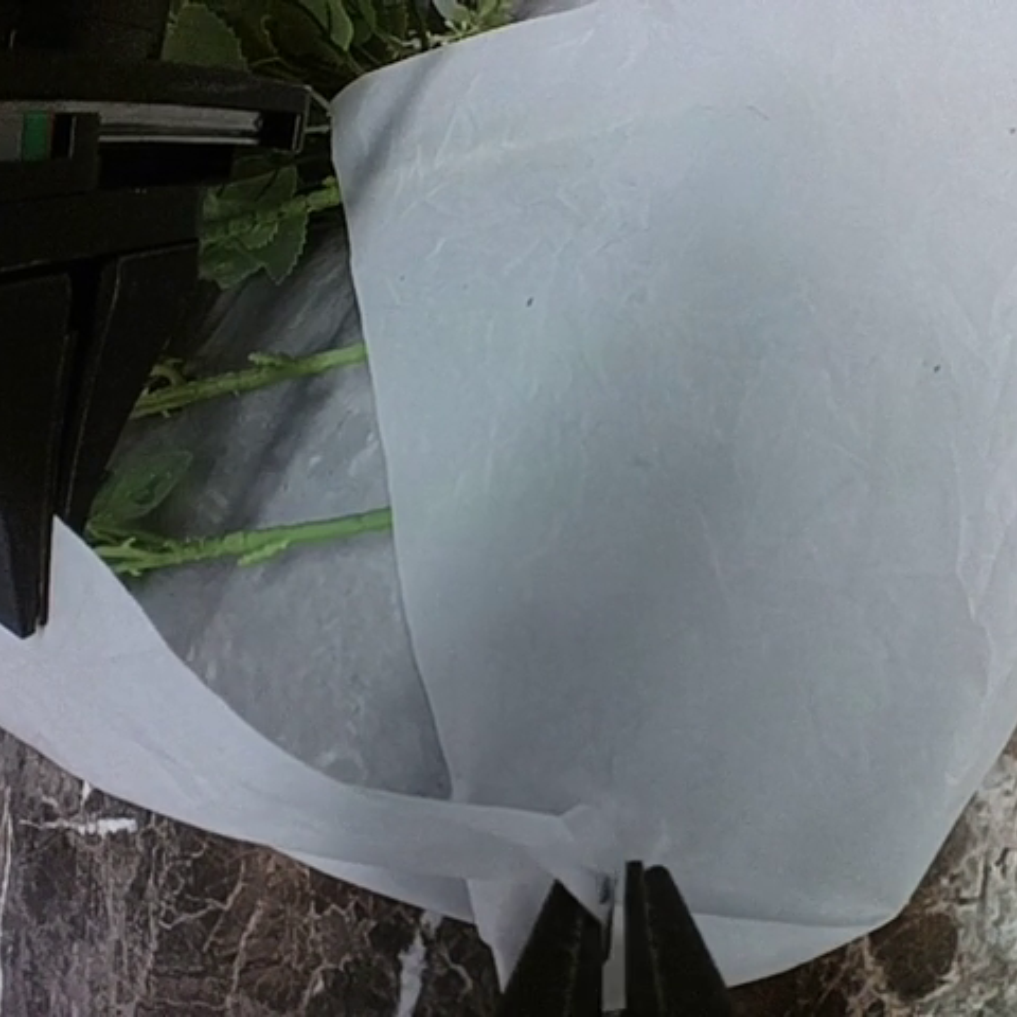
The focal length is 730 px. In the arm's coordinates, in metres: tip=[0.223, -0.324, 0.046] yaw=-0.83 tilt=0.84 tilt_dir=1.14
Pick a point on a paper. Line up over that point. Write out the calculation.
Paper: pixel (768, 306)
Where the gripper would land: (613, 896)
Error right in the picture ≈ 0.025 m
Error up in the picture ≈ 0.106 m
Picture right, in the arm's axes = (cos(yaw), sin(yaw)) = (cos(-0.83), sin(-0.83)) = (0.675, -0.738)
Picture up, in the arm's axes = (-sin(yaw), cos(yaw)) = (0.738, 0.675)
Move = error right × picture right + error up × picture up = 0.025 × (0.675, -0.738) + 0.106 × (0.738, 0.675) = (0.095, 0.053) m
New position = tip + move = (0.223, -0.324) + (0.095, 0.053) = (0.318, -0.271) m
Length of the move = √(0.095² + 0.053²) = 0.109 m
Lined up before moving (within 0.02 m)? 0.109 ≥ 0.02, so no
